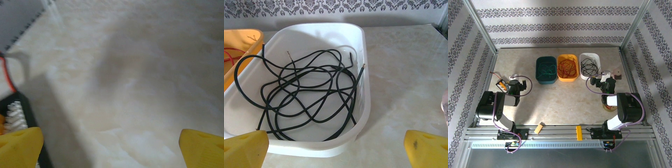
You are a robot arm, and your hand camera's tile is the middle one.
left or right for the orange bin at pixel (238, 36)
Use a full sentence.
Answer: Aligning the TCP with the orange bin at pixel (238, 36) requires a shift to the left.
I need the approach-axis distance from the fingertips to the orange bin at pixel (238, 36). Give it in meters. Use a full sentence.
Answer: To be level with the orange bin at pixel (238, 36), the gripper must still advance 0.232 meters.
